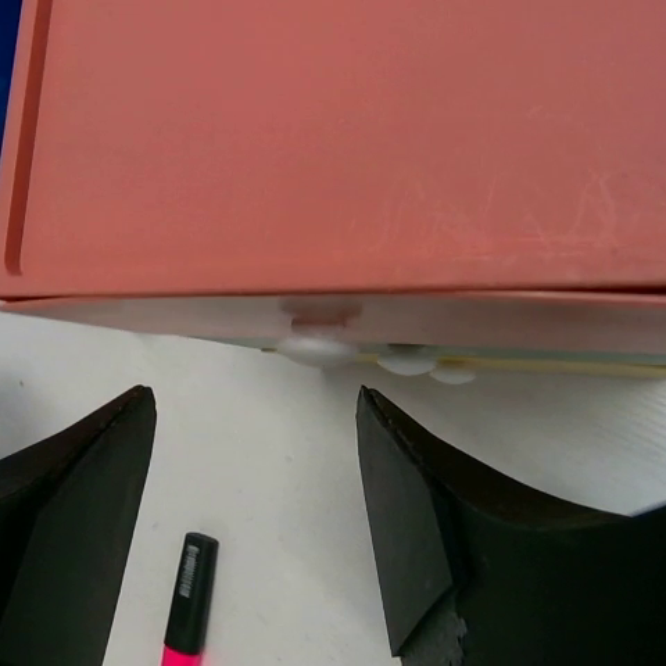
Check: the pink-and-black highlighter pen lies to the left of the end effector? Answer yes or no. Answer: Yes.
